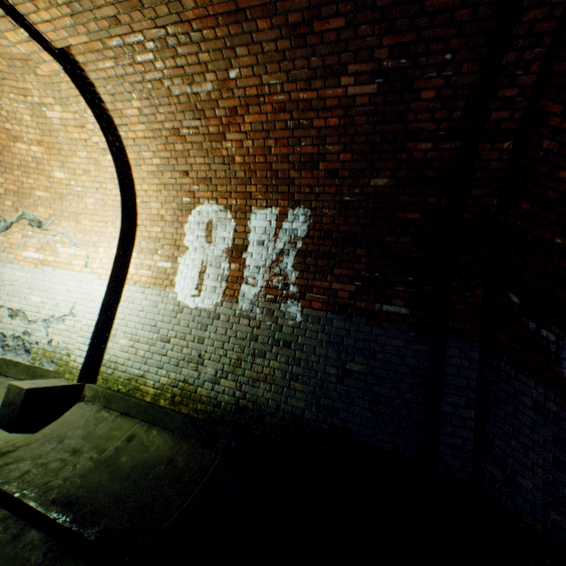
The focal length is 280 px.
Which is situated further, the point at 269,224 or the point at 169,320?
the point at 169,320

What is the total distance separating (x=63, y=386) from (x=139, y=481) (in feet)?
6.45

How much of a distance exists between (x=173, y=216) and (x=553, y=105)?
4561 millimetres

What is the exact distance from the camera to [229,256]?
411 cm

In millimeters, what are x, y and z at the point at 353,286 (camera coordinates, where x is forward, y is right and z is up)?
(3512, 872, -38)

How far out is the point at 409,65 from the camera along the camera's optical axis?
105 inches

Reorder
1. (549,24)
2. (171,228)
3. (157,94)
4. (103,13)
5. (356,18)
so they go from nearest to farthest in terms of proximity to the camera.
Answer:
(549,24) → (356,18) → (103,13) → (157,94) → (171,228)

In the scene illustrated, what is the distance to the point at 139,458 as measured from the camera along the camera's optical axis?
323 centimetres

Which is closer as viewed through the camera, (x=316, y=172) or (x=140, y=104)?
(x=316, y=172)

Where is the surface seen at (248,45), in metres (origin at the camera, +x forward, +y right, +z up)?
(2.93, -0.35, 2.46)

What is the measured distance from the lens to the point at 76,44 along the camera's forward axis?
129 inches

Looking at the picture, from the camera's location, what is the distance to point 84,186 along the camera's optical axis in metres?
4.88

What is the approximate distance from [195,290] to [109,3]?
10.5 feet

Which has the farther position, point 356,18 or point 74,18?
point 74,18

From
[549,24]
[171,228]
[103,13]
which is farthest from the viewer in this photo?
[171,228]

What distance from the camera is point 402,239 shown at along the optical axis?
337cm

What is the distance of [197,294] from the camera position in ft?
13.7

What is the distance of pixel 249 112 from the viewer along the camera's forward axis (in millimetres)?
3441

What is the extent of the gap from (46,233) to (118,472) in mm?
4374

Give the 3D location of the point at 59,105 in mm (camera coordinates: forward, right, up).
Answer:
(4207, -3320, 2636)

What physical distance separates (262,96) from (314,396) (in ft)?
11.7

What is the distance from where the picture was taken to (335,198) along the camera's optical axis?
11.7 ft

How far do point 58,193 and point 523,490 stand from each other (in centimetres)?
753
